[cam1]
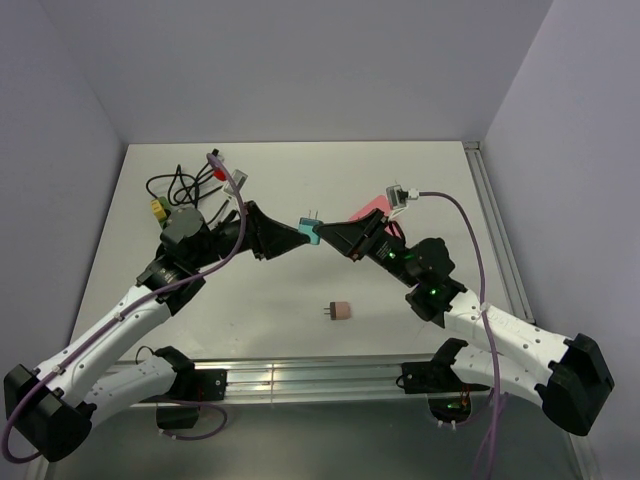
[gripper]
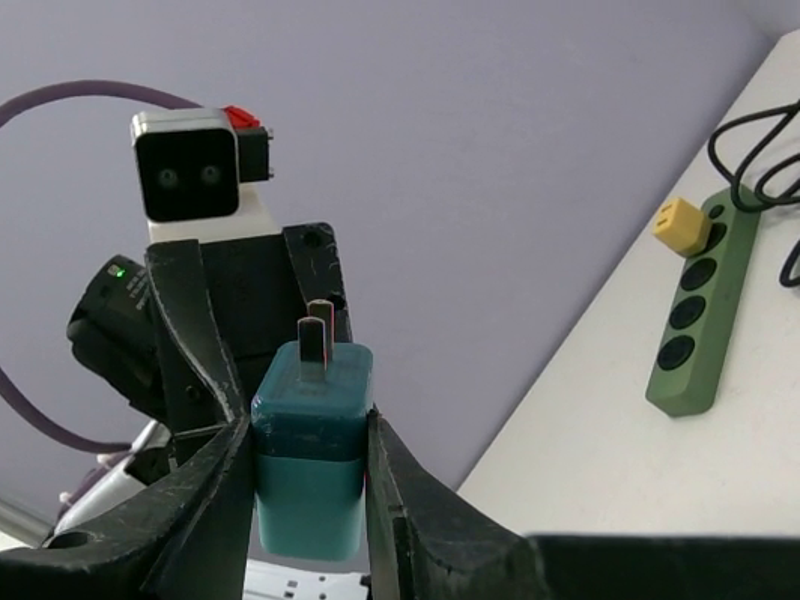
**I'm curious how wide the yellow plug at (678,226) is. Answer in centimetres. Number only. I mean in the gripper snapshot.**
5.2

